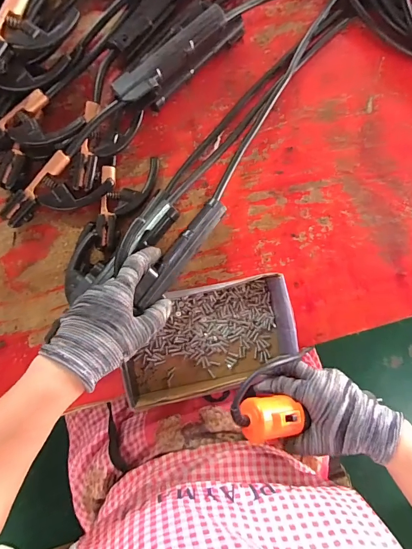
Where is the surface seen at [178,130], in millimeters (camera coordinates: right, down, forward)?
(-35, -186, 443)

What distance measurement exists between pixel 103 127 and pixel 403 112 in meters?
0.408

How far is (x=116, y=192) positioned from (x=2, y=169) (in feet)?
0.421

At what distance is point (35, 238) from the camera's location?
418 millimetres

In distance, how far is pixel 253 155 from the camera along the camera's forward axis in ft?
1.487

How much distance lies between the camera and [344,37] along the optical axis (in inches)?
18.32

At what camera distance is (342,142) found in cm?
46.9

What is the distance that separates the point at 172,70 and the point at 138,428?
1.435 ft

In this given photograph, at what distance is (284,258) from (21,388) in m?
0.331

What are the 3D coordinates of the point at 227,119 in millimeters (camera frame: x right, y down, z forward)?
(28, -202, 448)

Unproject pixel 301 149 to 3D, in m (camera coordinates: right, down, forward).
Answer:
(0.128, -0.168, 0.460)

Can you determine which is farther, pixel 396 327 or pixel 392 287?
pixel 396 327

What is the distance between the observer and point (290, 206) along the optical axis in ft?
1.503

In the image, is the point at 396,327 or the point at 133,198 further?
the point at 396,327

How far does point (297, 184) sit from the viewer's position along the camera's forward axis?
0.459 meters

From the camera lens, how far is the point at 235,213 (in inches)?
17.59

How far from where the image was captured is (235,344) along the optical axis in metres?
0.439

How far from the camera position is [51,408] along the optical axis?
0.941ft

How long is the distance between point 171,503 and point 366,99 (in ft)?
1.751

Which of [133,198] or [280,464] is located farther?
[133,198]

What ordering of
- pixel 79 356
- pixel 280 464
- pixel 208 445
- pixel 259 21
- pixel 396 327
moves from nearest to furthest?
pixel 79 356 → pixel 280 464 → pixel 208 445 → pixel 259 21 → pixel 396 327

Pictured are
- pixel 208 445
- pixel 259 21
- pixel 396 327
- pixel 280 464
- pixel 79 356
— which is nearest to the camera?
pixel 79 356

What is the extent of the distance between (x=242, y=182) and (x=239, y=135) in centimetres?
5.8
